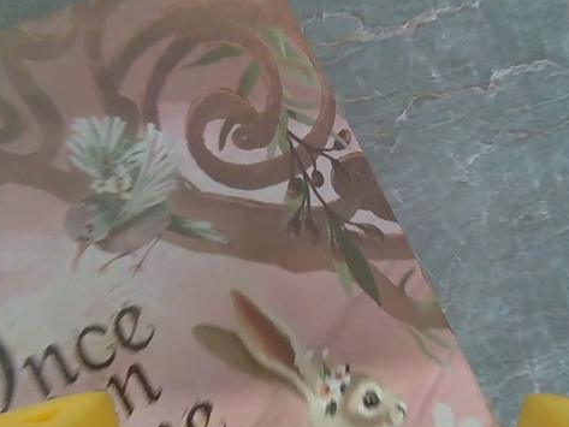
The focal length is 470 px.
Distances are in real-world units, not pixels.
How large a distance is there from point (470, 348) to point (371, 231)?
4.75 inches

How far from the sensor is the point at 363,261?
11.9cm

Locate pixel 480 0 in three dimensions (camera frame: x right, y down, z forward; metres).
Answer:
(0.095, -0.103, 0.228)

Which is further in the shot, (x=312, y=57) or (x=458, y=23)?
(x=458, y=23)

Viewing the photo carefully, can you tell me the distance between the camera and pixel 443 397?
117mm

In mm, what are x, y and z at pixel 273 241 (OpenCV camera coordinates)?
(-3, 7, 117)

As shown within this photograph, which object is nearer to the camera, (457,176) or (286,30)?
(286,30)

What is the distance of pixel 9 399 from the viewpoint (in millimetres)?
107

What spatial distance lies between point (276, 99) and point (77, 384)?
0.272ft

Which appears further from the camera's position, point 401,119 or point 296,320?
point 401,119

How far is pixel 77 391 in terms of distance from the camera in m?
0.11

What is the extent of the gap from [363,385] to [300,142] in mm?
63

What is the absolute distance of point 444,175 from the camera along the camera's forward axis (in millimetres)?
215

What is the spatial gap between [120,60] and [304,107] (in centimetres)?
4.6

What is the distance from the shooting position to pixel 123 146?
116 mm

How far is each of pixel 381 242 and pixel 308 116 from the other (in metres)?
0.04

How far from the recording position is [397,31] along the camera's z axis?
0.22 meters

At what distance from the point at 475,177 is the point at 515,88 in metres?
0.05

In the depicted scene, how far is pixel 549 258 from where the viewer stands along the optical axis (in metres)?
0.22

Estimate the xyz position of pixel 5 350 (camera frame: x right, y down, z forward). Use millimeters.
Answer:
(-63, 31, 108)

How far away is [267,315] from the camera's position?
115 mm
